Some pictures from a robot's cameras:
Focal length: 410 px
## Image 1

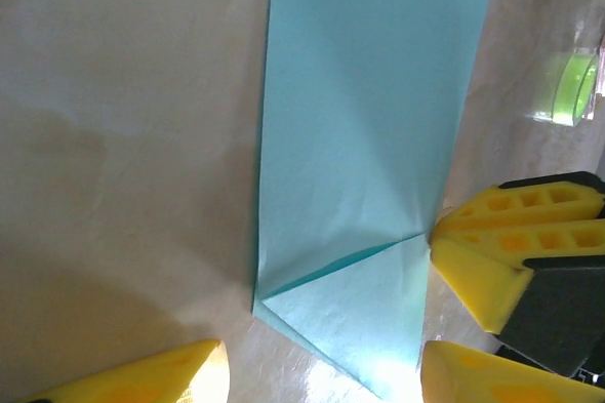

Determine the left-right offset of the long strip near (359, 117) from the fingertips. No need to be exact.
1 cm to the right

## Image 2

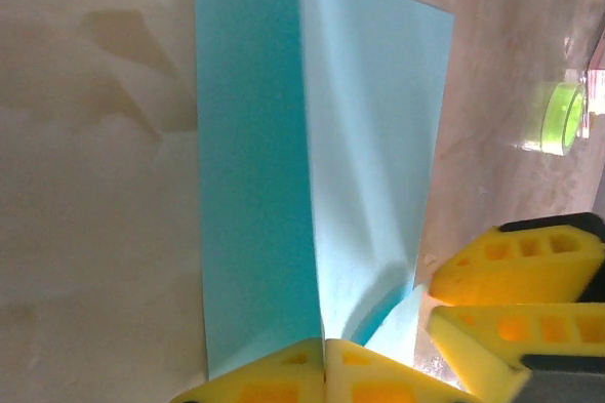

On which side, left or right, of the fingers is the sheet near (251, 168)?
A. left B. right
A.

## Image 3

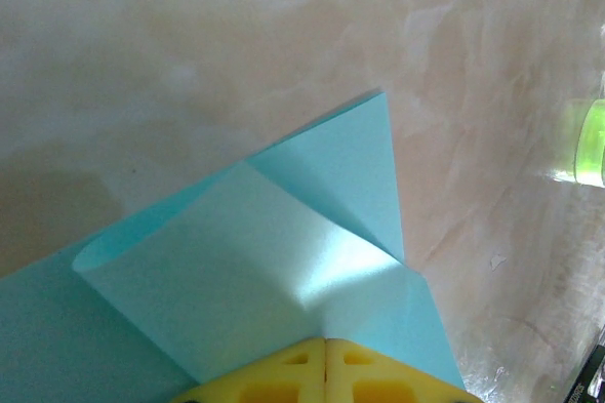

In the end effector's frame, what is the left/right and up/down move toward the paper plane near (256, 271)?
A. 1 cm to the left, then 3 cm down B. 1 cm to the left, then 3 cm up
B.

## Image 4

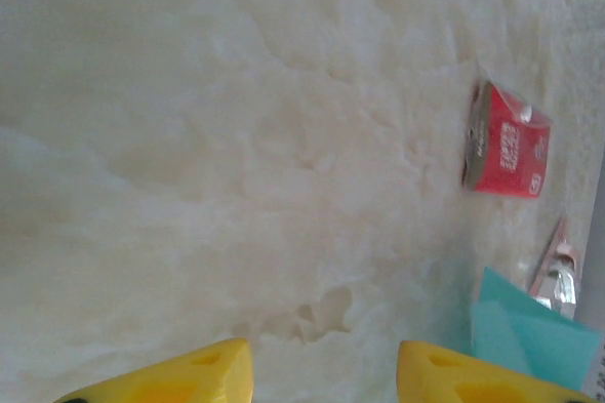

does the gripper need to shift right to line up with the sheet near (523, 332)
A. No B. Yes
B.

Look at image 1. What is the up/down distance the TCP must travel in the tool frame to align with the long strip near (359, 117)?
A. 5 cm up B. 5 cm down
A.

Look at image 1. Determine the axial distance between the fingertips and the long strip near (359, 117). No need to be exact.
4 cm

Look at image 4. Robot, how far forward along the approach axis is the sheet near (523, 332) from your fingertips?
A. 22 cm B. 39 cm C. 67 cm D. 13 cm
D.

